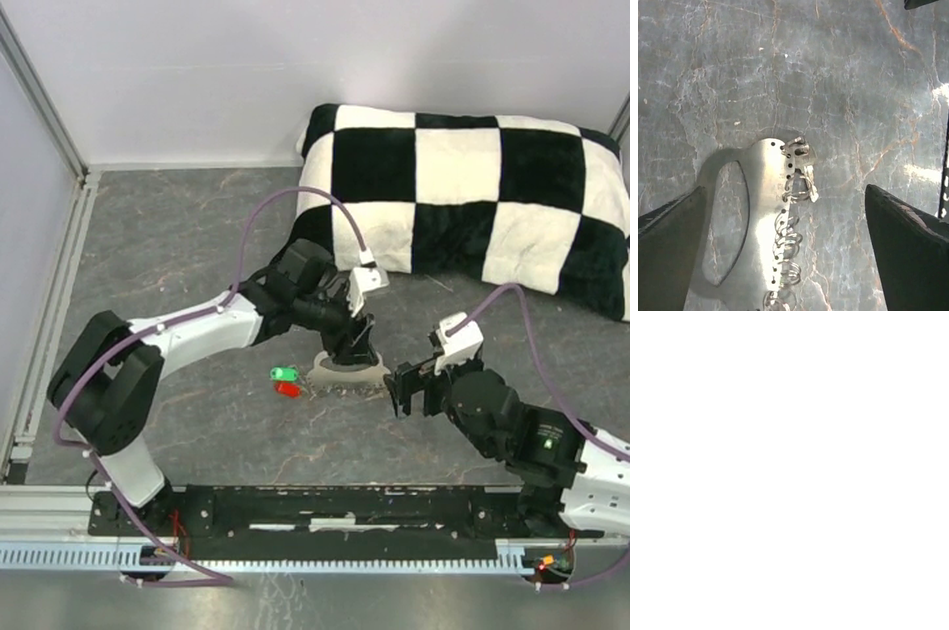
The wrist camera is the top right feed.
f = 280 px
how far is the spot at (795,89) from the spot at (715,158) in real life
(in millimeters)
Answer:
They're about 96 millimeters apart.
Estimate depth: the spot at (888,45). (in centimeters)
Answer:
About 29.6 centimeters from the camera.
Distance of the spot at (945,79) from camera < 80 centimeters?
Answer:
yes
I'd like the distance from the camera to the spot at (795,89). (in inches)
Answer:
About 10.3 inches.
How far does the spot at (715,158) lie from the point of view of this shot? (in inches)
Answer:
The camera is 9.2 inches from the spot at (715,158).
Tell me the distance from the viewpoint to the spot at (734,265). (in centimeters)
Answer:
Around 23.2 centimeters.
